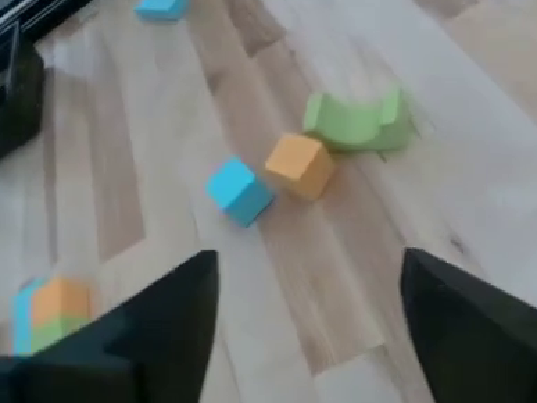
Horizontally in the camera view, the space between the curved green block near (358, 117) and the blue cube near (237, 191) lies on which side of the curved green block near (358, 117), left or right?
left

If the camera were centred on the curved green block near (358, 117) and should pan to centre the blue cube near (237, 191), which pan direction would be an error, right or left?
right

